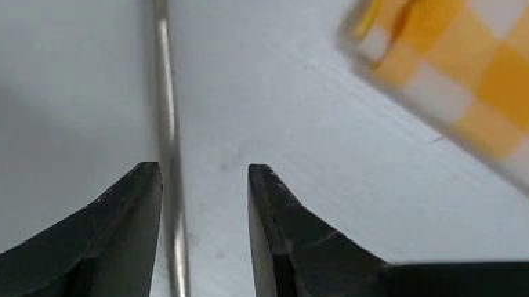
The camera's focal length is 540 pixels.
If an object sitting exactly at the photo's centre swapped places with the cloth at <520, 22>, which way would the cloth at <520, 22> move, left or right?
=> left
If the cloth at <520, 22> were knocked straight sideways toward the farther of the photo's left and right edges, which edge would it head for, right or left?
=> left
